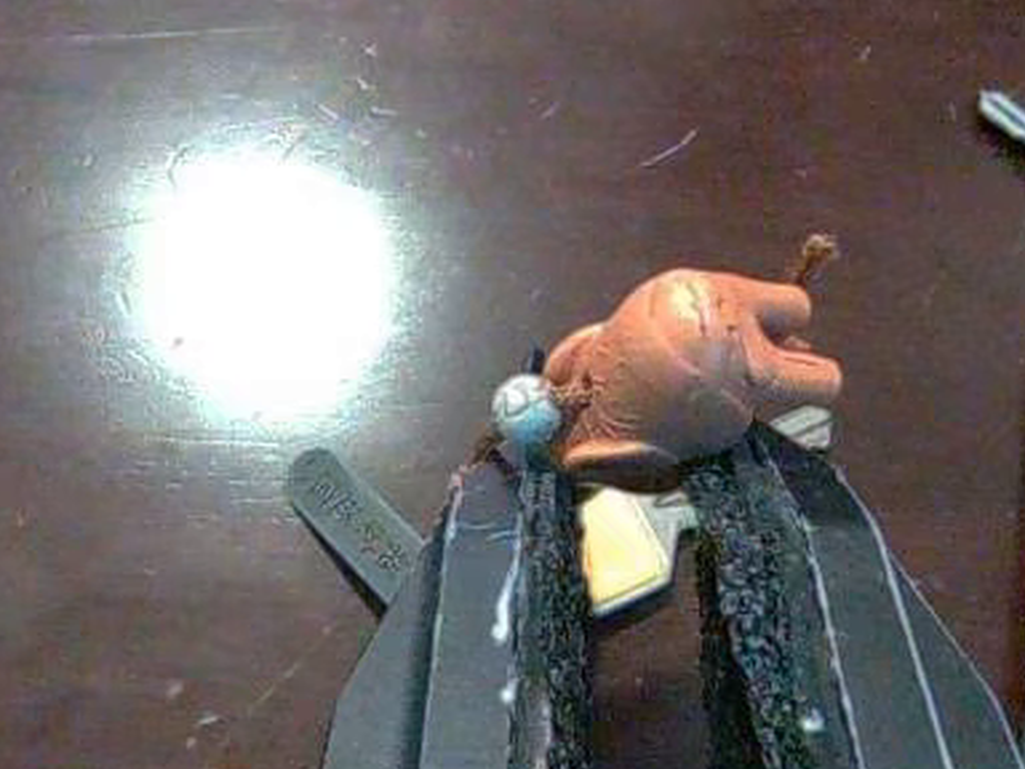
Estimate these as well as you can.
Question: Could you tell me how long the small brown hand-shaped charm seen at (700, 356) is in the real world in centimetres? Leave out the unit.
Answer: 2.4

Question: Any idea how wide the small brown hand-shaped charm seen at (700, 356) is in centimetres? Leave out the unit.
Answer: 1.5

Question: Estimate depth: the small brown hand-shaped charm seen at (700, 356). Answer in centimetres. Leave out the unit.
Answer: 8.5

